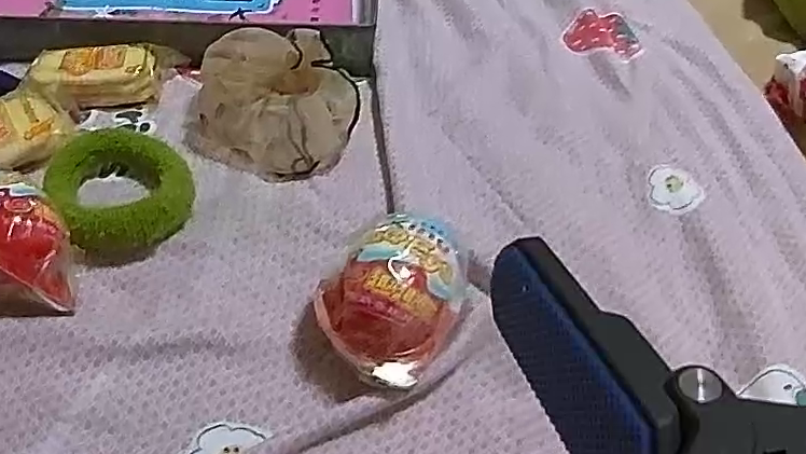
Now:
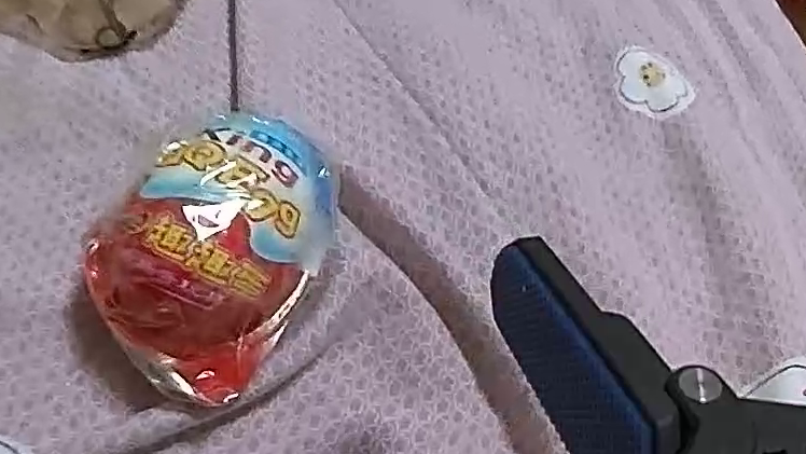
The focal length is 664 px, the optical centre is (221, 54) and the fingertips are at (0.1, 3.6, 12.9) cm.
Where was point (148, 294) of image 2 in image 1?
[365, 319]
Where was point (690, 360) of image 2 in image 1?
[691, 364]
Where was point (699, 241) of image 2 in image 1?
[706, 293]
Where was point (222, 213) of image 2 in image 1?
[411, 267]
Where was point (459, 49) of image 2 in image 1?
[539, 172]
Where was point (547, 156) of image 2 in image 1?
[601, 242]
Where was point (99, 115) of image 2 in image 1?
[298, 219]
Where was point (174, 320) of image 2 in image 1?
[381, 334]
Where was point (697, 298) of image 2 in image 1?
[705, 330]
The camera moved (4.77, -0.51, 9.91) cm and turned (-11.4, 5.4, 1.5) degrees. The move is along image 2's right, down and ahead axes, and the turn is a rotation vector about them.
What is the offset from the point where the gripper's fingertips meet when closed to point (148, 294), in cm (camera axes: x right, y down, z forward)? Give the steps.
Same point in image 1: (365, 319)
Lens distortion: too large to triangulate
Estimated depth ≈ 13.8 cm
Right of the camera ≈ -1.6 cm
Down from the camera ≈ 5.3 cm
Offset = (right, down, depth) - fingertips = (-1.6, 5.3, 13.8) - (0.1, 3.6, 12.9) = (-1.7, 1.7, 0.9) cm
Between the fingers? maybe
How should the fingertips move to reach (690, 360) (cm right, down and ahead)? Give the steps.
Same point in image 1: (691, 364)
Lens distortion: too large to triangulate
Estimated depth ≈ 14.0 cm
Right of the camera ≈ 13.5 cm
Down from the camera ≈ 8.8 cm
Offset = (right, down, depth) - fingertips = (13.5, 8.8, 14.0) - (0.1, 3.6, 12.9) = (13.4, 5.2, 1.1) cm
Between the fingers? no
